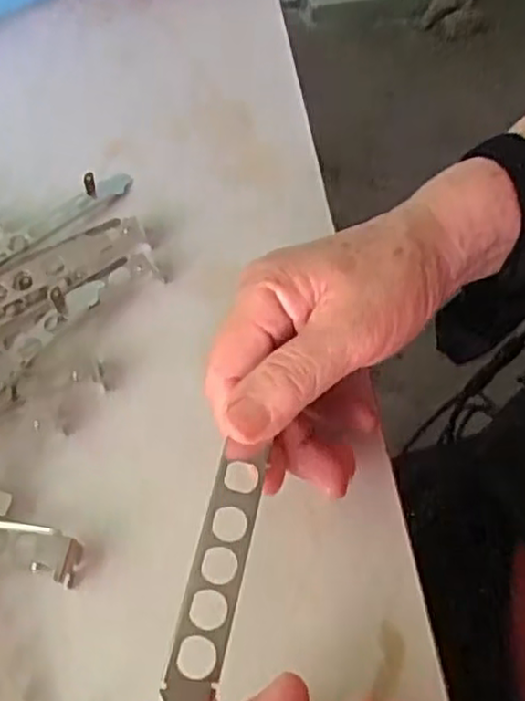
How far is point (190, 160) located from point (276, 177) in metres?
0.053

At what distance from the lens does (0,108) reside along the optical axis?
0.493m

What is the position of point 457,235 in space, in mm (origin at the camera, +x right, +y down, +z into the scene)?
(85, -50, 309)

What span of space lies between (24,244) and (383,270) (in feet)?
0.717

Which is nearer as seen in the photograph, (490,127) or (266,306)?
(266,306)

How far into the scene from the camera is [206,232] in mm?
399

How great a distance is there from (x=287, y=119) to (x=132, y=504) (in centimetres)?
26.4

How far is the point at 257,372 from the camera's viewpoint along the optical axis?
0.907 ft

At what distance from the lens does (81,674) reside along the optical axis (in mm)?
281

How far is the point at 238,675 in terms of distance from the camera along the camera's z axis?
27.3cm

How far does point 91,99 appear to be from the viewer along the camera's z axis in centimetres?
48.5

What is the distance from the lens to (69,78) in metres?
0.507

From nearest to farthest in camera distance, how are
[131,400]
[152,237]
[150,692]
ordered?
[150,692] → [131,400] → [152,237]

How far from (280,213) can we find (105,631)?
0.243 metres

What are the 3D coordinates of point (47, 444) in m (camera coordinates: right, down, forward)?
(-0.104, 0.045, 0.335)

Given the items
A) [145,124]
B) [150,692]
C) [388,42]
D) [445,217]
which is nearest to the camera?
[150,692]

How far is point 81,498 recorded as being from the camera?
0.320 metres

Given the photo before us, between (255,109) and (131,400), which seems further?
(255,109)

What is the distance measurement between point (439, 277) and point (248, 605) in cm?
15.9

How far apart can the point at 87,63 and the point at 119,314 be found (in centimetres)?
24.8

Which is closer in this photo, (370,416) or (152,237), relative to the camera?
(370,416)

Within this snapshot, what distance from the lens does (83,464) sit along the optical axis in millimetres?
330

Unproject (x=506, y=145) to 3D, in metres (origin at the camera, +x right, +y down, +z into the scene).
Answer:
(0.114, -0.096, 0.333)
